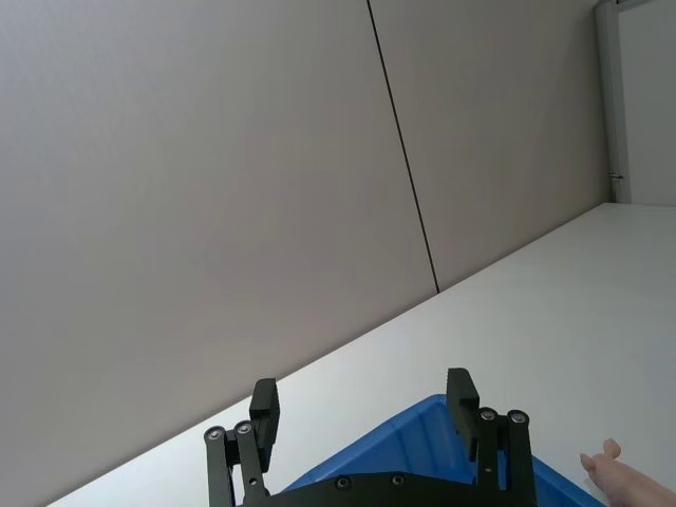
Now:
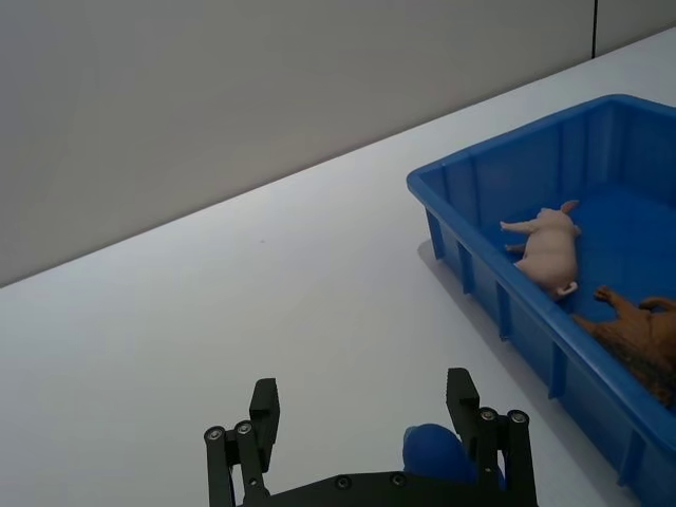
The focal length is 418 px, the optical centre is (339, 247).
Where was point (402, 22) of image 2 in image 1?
[265, 284]
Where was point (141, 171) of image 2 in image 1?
out of view
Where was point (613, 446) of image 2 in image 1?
out of view
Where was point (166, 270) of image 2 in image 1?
out of view
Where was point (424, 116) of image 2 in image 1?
[297, 359]
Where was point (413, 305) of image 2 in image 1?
out of view
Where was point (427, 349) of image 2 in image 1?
out of view
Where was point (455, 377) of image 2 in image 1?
on the gripper
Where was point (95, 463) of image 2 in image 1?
out of view
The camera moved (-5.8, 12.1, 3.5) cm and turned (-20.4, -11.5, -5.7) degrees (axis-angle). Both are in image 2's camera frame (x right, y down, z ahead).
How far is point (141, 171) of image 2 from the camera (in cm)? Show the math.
In image 1: out of view, so can't triangulate
Depth by eye ≈ 50.3 cm
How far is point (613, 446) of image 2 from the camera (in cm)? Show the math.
In image 1: out of view, so can't triangulate
Depth by eye ≈ 18.0 cm
